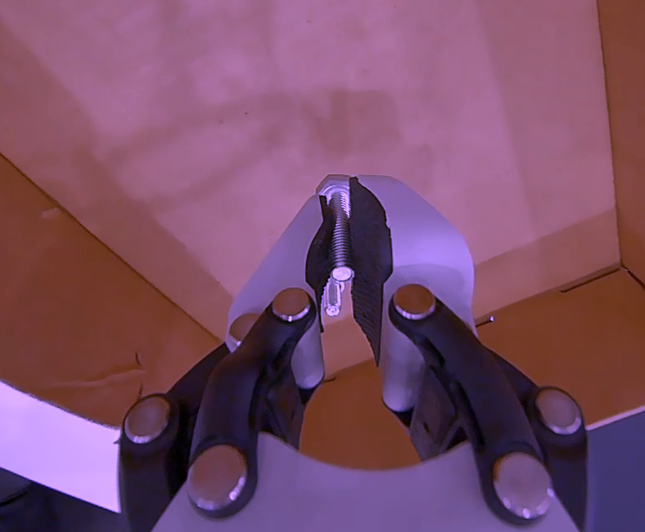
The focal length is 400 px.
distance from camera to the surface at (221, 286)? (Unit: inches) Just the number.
7.5
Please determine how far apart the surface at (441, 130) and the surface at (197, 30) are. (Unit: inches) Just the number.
3.4
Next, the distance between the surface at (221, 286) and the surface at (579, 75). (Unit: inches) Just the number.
6.7
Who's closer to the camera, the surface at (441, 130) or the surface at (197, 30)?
surface at (197, 30)
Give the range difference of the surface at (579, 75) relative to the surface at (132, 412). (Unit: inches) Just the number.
1.7
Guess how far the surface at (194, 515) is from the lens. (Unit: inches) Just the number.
2.4
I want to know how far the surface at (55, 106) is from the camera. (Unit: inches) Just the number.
5.2
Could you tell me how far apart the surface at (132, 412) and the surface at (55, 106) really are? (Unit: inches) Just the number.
4.3
